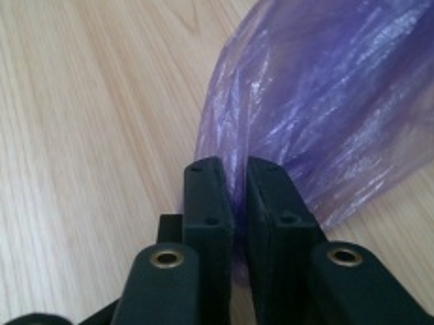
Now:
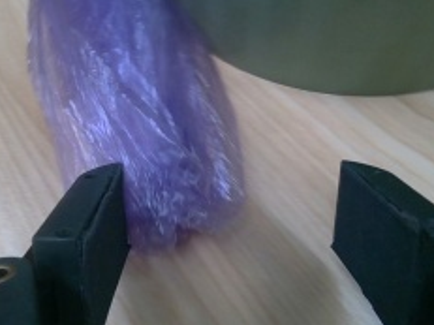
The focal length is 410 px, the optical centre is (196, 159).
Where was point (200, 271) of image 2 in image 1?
out of view
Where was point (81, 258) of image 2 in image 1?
on the gripper
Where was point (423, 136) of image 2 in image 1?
out of view
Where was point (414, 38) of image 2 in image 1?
out of view
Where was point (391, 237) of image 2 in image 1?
on the gripper
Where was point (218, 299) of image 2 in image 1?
out of view
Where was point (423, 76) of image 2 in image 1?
out of view
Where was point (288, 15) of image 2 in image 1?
out of view
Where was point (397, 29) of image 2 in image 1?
out of view
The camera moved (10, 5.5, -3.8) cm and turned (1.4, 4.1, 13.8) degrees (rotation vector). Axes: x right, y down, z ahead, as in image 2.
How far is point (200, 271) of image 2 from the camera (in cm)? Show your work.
In image 1: out of view, so can't triangulate
Estimated depth ~ 11.2 cm
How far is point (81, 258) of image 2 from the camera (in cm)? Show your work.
In image 1: it moves with the camera, so can't triangulate
Estimated depth ~ 6.4 cm
